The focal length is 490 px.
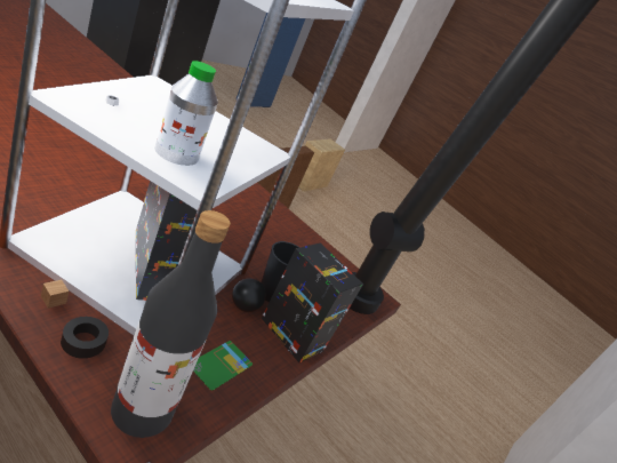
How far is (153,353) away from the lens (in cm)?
53.0

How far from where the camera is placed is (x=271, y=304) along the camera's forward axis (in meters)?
0.826

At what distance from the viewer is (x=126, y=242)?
845mm

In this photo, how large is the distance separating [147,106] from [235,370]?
41.3cm

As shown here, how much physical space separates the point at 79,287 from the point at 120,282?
2.33 inches

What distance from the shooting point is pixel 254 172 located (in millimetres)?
702

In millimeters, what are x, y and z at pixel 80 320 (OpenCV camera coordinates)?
(-307, 120, 678)

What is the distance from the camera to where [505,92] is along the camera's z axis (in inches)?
28.10

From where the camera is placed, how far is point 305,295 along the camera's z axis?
77.0cm

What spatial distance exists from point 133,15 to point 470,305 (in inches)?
86.77

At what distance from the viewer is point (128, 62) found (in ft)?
7.245

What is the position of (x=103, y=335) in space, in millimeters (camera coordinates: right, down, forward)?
(-275, 139, 673)

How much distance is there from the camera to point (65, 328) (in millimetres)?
659

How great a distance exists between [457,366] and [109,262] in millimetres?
1827

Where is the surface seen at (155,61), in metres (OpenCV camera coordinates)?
(-0.257, -0.287, 0.824)

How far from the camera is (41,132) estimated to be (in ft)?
3.399

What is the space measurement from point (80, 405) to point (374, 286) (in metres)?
0.541
